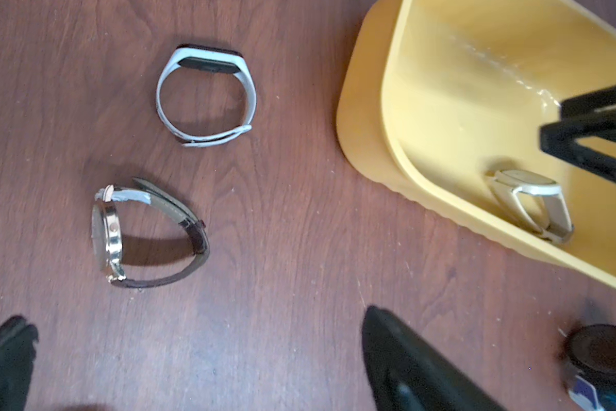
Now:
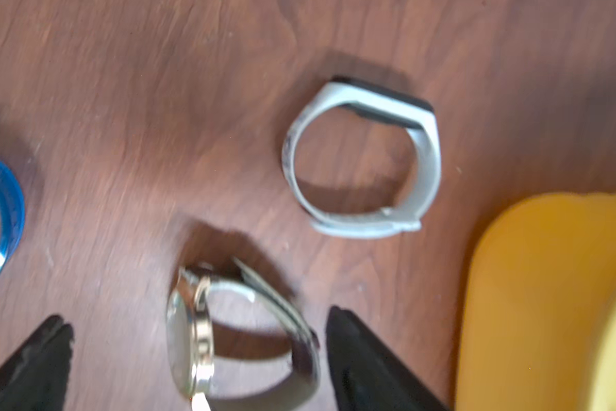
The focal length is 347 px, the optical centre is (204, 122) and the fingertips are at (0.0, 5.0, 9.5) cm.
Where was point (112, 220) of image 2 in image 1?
[39, 174]
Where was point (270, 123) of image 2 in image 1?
[144, 86]
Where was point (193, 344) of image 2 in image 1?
[106, 231]
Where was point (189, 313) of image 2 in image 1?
[102, 212]
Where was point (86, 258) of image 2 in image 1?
[23, 206]
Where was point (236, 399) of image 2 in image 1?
[154, 284]
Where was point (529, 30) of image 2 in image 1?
[295, 6]
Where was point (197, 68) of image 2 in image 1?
[86, 58]
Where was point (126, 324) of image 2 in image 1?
[62, 253]
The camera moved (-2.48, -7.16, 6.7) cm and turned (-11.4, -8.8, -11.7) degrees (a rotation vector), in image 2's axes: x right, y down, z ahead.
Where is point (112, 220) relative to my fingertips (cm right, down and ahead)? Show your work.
Same point in image 1: (39, 174)
Lens distortion: small
Without the rotation = (39, 174) rotated by (11.4, 8.8, 11.7) degrees = (101, 77)
Disparity in y = 77 − 220 = -143 px
Pixels from centre = 77 − 122 = -45 px
Depth = (focal length × move down − pixels from centre × move ahead) / disparity = (347 × (-7.16) − (-45) × 6.7) / (-143) = (-2484.52 − (-301.5)) / (-143) = -2183.02 / (-143) = 15.3 cm
Right of the camera ≈ -4.1 cm
Down from the camera ≈ 4.0 cm
From the fingertips = (right, down, depth) − fingertips = (-4.1, 4.0, 15.3) − (0.0, 5.0, 9.5) = (-4.1, -1.0, 5.8) cm
Between the fingers? no
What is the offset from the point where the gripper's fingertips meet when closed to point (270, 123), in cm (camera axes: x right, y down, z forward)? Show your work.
Same point in image 1: (144, 86)
Lens distortion: small
Without the rotation = (144, 86) rotated by (11.4, 8.8, 11.7) degrees = (212, 9)
Disparity in y = 9 − 123 = -114 px
Pixels from centre = 9 − 122 = -113 px
Depth = (focal length × move down − pixels from centre × move ahead) / disparity = (347 × (-7.16) − (-113) × 6.7) / (-114) = (-2484.52 − (-757.1)) / (-114) = -1727.42 / (-114) = 15.2 cm
Right of the camera = (x − centre x) × depth / focal length = (270 − 204) × 15.2 / 347 = 2.9 cm
Down from the camera = (y − centre y) × depth / focal length = (123 − 122) × 15.2 / 347 = 0.0 cm
From the fingertips = (right, down, depth) − fingertips = (2.9, 0.0, 15.2) − (0.0, 5.0, 9.5) = (2.9, -5.0, 5.7) cm
Between the fingers? no
